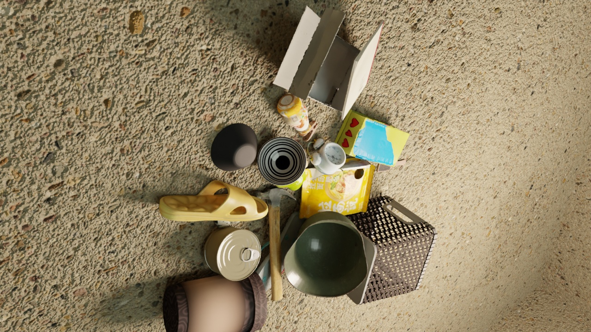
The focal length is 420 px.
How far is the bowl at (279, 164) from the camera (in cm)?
106.1
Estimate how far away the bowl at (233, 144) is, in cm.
99.3
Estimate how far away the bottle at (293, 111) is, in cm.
103.9
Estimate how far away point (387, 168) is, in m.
1.401
